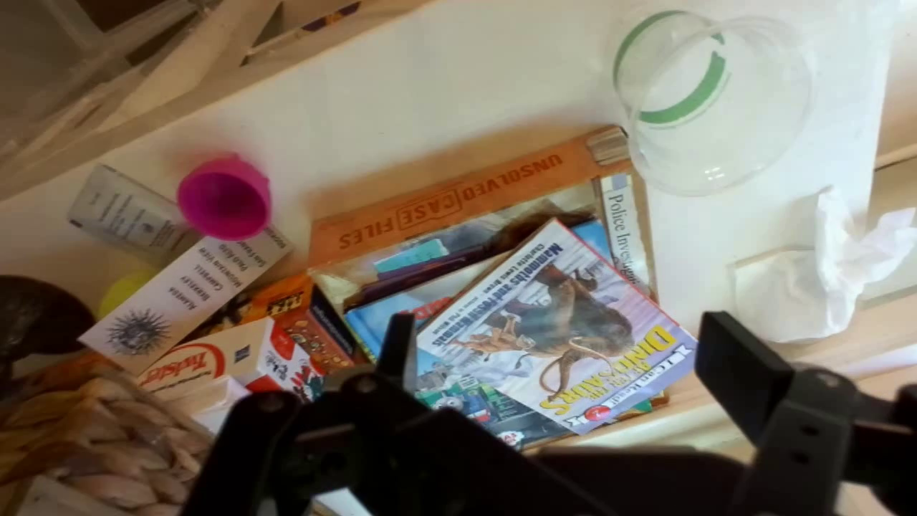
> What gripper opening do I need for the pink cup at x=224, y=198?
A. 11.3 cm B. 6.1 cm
B
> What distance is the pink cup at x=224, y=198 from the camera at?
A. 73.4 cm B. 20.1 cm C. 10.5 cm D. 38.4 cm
D
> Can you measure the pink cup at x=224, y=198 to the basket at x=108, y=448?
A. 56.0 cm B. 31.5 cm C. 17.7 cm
C
